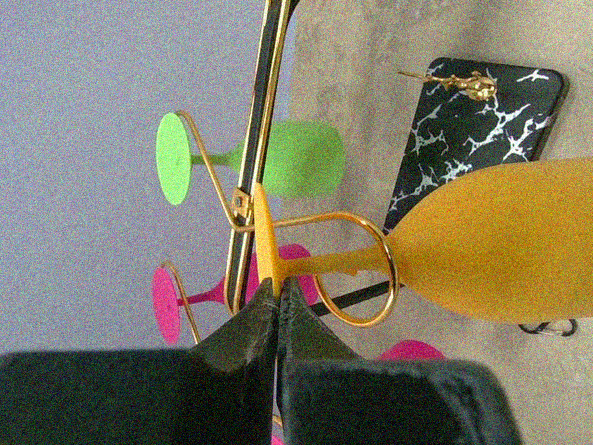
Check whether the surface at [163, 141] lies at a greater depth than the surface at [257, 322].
yes

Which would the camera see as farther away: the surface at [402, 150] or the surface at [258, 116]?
surface at [402, 150]

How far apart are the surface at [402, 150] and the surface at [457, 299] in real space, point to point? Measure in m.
0.342

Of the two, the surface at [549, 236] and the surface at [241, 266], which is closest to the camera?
surface at [549, 236]

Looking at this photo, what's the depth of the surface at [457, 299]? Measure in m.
0.157

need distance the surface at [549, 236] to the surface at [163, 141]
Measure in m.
0.288

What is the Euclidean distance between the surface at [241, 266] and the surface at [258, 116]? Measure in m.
0.104

